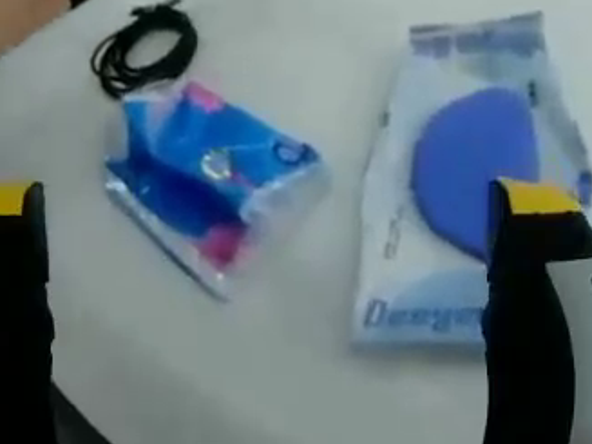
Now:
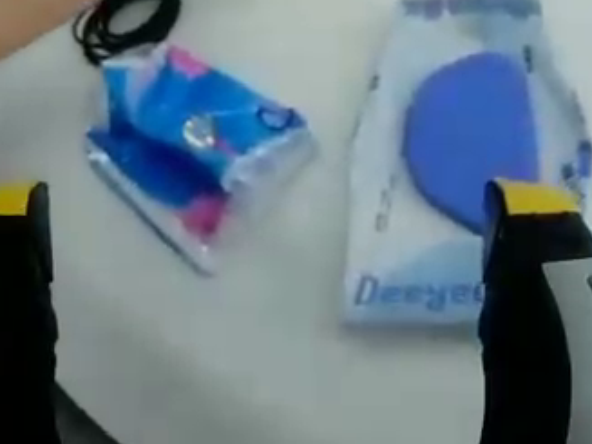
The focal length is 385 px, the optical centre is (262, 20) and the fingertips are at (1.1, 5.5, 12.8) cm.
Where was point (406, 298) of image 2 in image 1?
[413, 320]
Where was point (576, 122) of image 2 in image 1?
[578, 153]
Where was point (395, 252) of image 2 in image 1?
[403, 278]
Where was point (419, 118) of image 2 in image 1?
[427, 152]
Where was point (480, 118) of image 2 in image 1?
[485, 151]
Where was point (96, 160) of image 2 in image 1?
[114, 189]
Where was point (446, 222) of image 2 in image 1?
[450, 249]
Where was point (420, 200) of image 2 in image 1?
[427, 229]
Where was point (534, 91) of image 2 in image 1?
[538, 124]
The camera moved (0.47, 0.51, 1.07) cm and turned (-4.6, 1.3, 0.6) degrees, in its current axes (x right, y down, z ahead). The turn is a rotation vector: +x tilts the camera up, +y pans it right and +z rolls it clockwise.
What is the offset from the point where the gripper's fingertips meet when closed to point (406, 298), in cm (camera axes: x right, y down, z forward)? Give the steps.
In image 1: (413, 320)
Lens distortion: too large to triangulate
Estimated depth ≈ 11.2 cm
Right of the camera ≈ 5.6 cm
Down from the camera ≈ 10.7 cm
Offset = (right, down, depth) − fingertips = (5.6, 10.7, 11.2) − (1.1, 5.5, 12.8) = (4.5, 5.2, -1.6) cm
Between the fingers? no
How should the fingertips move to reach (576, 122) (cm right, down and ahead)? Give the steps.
In image 1: (578, 153)
Lens distortion: too large to triangulate
Estimated depth ≈ 15.0 cm
Right of the camera ≈ 16.9 cm
Down from the camera ≈ 5.5 cm
Offset = (right, down, depth) − fingertips = (16.9, 5.5, 15.0) − (1.1, 5.5, 12.8) = (15.8, 0.0, 2.2) cm
Between the fingers? no
